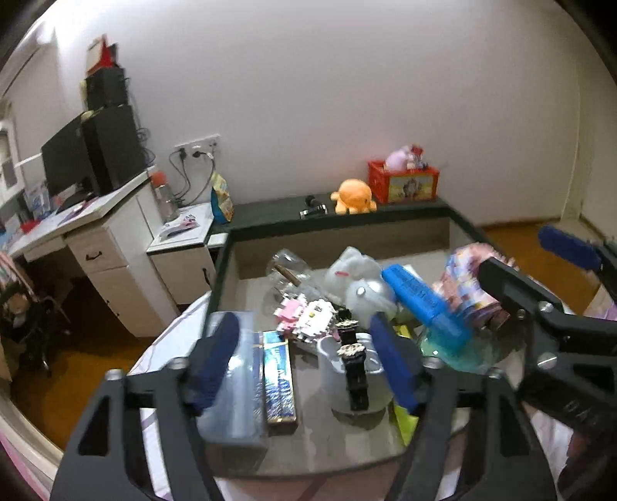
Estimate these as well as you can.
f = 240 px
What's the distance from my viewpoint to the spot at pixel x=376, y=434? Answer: 12.0 centimeters
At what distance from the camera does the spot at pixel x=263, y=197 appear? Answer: 121.6 centimeters
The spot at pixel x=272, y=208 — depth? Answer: 113.2 centimeters
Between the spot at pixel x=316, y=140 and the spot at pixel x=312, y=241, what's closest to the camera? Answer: the spot at pixel x=312, y=241
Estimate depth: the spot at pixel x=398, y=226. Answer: 26.6 centimeters
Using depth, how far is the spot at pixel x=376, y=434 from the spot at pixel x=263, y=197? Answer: 119.9 centimeters
